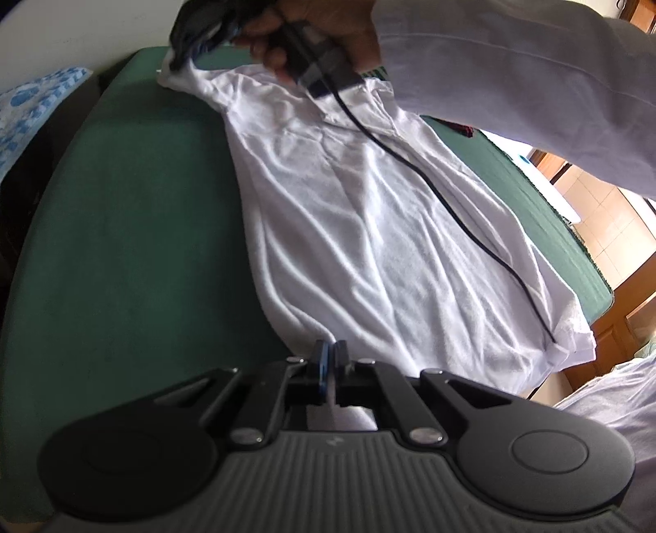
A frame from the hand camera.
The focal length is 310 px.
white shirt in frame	Yes.
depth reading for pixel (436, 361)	207 mm.
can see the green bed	Yes.
